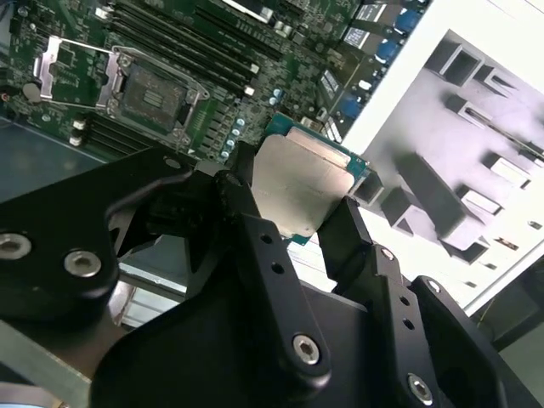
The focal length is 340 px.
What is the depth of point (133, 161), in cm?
9.5
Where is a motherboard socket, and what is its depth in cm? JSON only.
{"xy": [154, 89], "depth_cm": 34.5}
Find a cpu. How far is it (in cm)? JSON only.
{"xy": [302, 178], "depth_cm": 14.1}
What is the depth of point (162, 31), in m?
0.318
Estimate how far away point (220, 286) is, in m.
0.078
